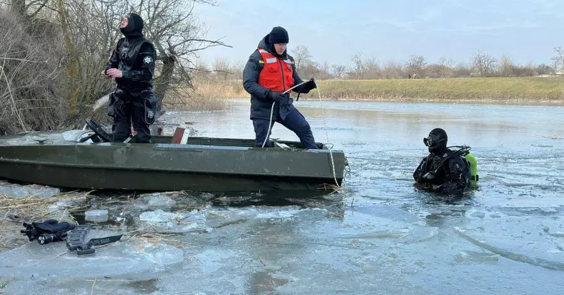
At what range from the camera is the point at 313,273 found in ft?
11.1

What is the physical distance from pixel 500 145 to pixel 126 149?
7874 millimetres

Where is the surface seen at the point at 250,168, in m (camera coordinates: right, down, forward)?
(-0.32, 0.21, 5.37)

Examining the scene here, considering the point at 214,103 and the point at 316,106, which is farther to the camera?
the point at 316,106

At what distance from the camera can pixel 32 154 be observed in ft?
17.6

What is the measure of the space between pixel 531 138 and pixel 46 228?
1097 cm

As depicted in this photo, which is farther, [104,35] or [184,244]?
[104,35]

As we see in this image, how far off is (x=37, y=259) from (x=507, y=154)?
8.02m

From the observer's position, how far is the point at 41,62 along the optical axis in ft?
26.5

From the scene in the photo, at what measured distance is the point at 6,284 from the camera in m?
3.00

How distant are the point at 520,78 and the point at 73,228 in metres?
51.3

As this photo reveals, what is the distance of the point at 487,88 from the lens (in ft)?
149

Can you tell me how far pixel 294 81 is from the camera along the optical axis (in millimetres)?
6047

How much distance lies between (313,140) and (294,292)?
9.96 feet

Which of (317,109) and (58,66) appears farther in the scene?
(317,109)

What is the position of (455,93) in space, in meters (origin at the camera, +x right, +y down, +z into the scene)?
(15.01, -4.62, 45.59)

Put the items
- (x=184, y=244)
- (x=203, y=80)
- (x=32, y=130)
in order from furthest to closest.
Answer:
(x=203, y=80)
(x=32, y=130)
(x=184, y=244)

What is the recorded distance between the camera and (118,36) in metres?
11.5

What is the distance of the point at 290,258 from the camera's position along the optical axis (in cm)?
365

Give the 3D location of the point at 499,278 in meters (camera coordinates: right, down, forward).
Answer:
(1.38, 0.83, 3.35)

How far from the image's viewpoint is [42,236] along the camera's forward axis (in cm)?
365

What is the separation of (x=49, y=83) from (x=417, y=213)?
7.22m

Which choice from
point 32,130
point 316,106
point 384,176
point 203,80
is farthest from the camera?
point 316,106
